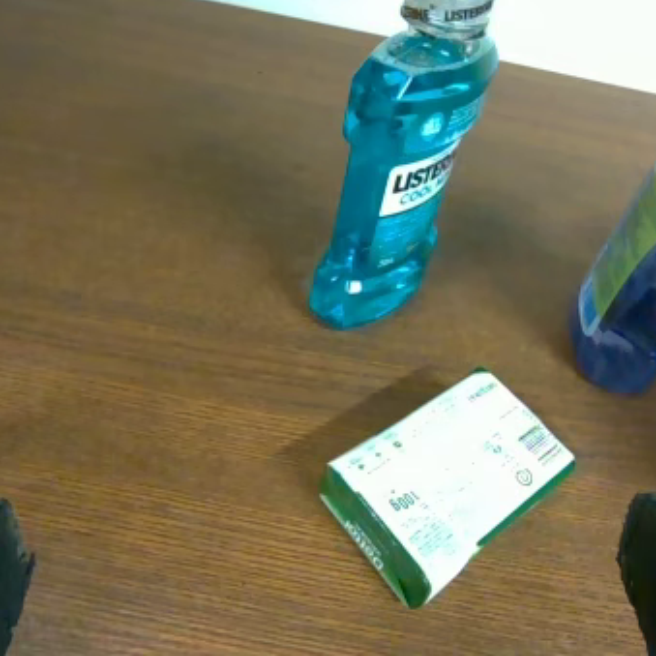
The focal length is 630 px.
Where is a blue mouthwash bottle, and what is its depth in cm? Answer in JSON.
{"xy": [420, 82], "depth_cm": 22.8}
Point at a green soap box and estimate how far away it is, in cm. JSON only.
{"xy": [426, 490], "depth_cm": 22.7}
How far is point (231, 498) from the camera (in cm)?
24.4
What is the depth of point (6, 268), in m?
0.31
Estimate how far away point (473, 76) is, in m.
0.24
